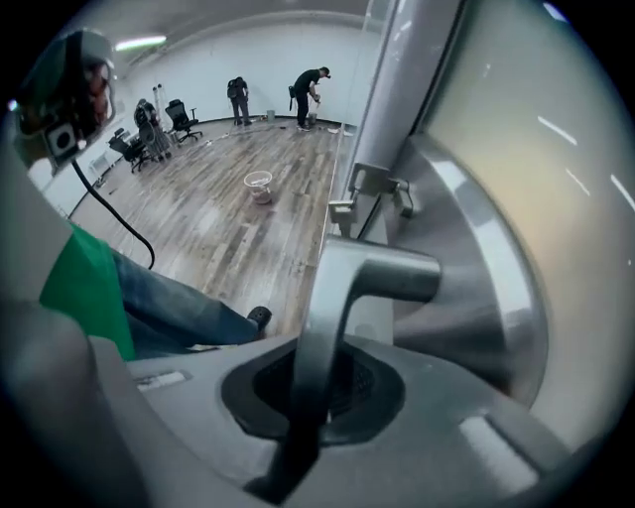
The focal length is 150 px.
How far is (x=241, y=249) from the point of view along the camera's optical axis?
114.6 centimetres

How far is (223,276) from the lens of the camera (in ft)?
3.339

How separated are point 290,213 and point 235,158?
4.981 feet

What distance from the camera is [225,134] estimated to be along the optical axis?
2.406m

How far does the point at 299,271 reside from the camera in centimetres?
111.0

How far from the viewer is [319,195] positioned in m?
1.558

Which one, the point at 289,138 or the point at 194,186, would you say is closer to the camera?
the point at 194,186

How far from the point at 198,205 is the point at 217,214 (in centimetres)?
34.1

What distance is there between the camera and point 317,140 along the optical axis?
7.895ft

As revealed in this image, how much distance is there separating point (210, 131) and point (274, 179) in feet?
10.037

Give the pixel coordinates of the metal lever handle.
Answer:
(342,287)

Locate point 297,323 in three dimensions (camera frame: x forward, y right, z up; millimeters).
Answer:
(918, -145, -458)

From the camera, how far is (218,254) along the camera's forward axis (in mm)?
1100

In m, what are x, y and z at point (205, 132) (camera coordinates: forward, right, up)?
(2.525, -2.763, 2.950)

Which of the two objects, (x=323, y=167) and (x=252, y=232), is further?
(x=323, y=167)

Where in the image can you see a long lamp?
(139,43)

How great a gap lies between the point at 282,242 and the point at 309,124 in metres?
3.226

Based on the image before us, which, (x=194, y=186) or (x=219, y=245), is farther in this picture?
(x=194, y=186)

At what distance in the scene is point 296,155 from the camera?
2006mm
